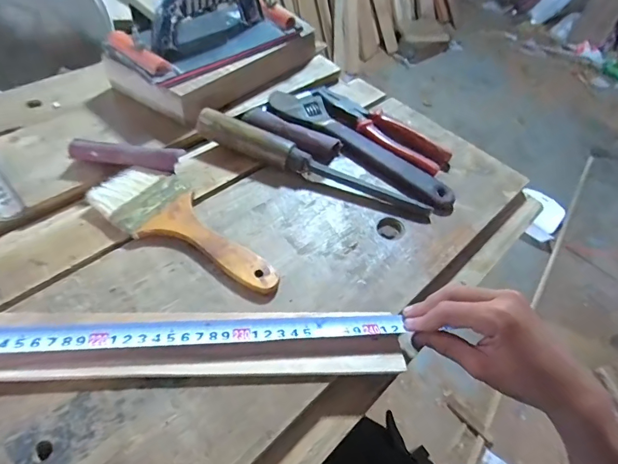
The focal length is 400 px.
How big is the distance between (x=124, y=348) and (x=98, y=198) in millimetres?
146

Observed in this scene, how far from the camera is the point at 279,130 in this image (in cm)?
43.7

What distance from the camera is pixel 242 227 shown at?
1.208ft

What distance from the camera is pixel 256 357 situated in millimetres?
287

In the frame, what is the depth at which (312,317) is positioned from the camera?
313 millimetres

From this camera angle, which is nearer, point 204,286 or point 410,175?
point 204,286

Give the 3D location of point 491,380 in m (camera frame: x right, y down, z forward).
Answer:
(0.127, 0.103, 0.276)

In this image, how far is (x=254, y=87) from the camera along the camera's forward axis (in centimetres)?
49.0

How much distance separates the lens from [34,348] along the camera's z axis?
271 mm

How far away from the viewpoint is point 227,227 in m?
0.366

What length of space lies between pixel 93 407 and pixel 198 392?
2.65 inches

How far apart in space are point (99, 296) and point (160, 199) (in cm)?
10.0

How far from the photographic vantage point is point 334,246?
36.7 cm

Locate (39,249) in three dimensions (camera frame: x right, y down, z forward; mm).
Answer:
(-224, 15, 330)

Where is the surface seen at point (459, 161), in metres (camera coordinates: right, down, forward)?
(0.173, -0.081, 0.457)

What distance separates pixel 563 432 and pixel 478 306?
0.348 ft

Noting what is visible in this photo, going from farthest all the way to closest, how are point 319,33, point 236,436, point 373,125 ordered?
point 319,33 → point 373,125 → point 236,436

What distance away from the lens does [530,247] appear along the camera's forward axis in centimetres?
151.9

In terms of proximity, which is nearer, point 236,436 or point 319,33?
point 236,436

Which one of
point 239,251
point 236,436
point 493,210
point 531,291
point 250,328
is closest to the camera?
point 236,436

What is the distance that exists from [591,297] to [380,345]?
56.17 inches

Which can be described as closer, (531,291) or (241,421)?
(241,421)

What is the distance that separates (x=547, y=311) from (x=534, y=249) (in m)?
0.237
